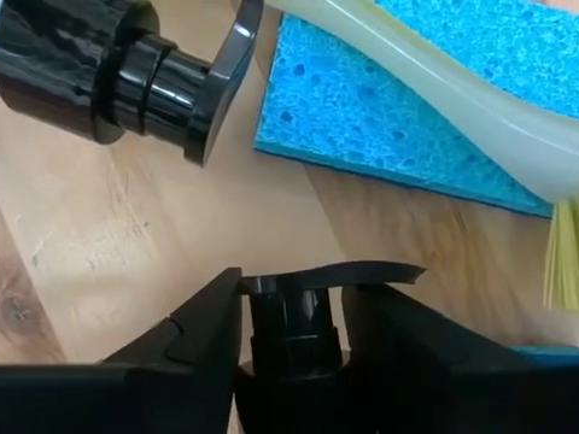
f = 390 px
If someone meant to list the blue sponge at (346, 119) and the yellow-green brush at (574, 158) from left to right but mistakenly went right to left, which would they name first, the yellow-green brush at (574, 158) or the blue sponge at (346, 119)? the yellow-green brush
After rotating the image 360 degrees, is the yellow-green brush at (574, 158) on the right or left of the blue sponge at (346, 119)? right
